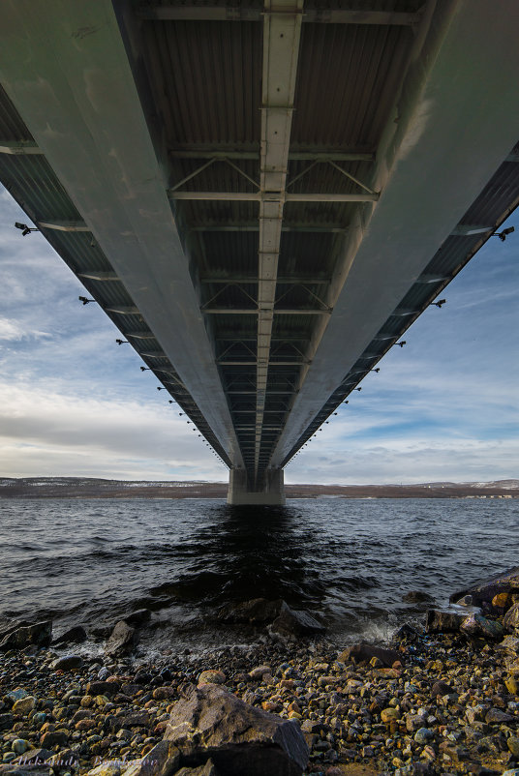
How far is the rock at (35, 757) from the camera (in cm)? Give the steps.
Edges: (19, 756), (51, 755)
True size ≈ 29.7 cm
Apparent size = √((51 − 19)² + (756 − 755)²) = 32 px
Focal length ≈ 350 px
Distance = focal length × true size / apparent size = 350 × 29.7 / 32 = 324.8 cm
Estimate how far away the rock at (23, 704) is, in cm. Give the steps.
Edges: (12, 711), (37, 702)
True size ≈ 31.9 cm
Apparent size = √((37 − 12)² + (711 − 702)²) = 27 px
Distance = focal length × true size / apparent size = 350 × 31.9 / 27 = 413.5 cm
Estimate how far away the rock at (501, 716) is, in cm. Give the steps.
Edges: (484, 719), (515, 719)
True size ≈ 31.8 cm
Apparent size = 515 − 484 = 31 px
Distance = focal length × true size / apparent size = 350 × 31.8 / 31 = 359.0 cm
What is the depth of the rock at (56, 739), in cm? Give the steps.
Edges: (39, 741), (69, 737)
True size ≈ 29.6 cm
Apparent size = √((69 − 39)² + (741 − 737)²) = 30 px
Distance = focal length × true size / apparent size = 350 × 29.6 / 30 = 345.3 cm
